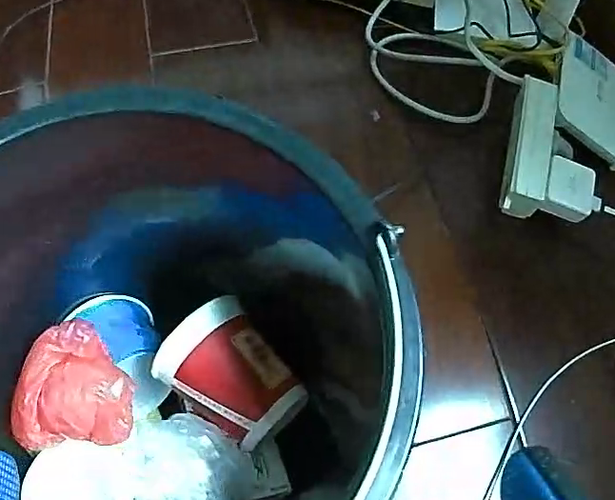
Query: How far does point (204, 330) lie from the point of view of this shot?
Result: I'd estimate 13.4 in.
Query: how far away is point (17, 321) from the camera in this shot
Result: I'd estimate 12.6 in.
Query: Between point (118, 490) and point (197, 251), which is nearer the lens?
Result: Should be point (118, 490).
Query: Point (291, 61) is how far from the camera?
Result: 23.8 in.
